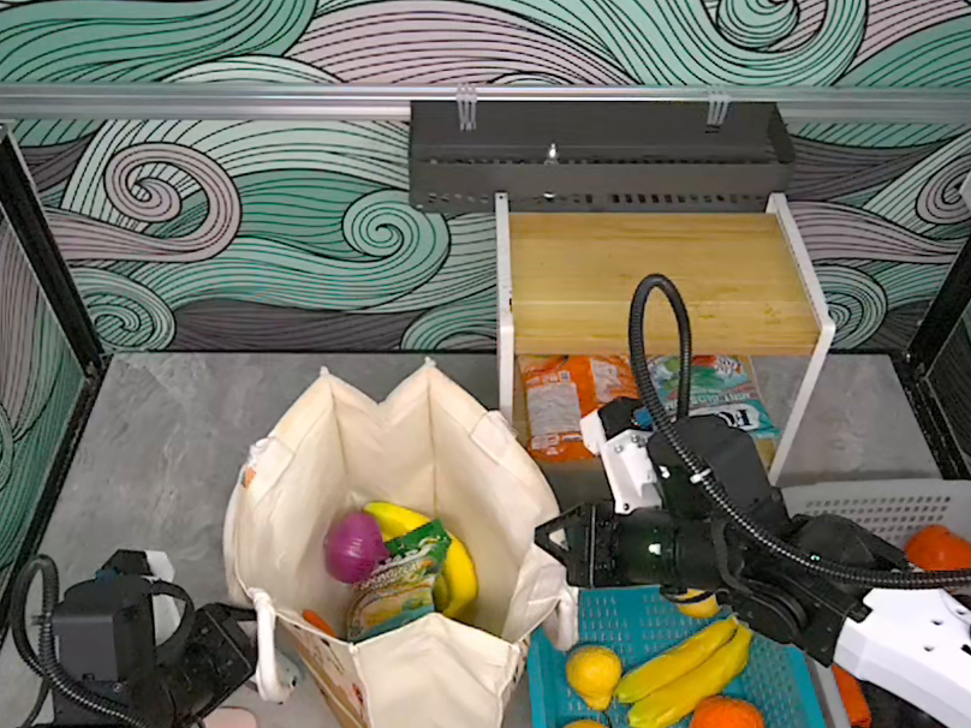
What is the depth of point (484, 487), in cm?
81.0
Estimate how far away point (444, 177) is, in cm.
89.6
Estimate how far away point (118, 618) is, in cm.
57.7
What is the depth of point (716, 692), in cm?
89.3
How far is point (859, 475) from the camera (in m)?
1.109
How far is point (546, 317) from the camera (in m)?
0.798
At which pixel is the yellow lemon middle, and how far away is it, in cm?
(596, 673), 88.4 cm
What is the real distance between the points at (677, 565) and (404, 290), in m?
0.688
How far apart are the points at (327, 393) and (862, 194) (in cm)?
72.1
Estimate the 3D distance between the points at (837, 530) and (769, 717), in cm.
37.7
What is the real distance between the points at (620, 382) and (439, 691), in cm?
39.2
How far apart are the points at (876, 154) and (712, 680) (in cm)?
64.6
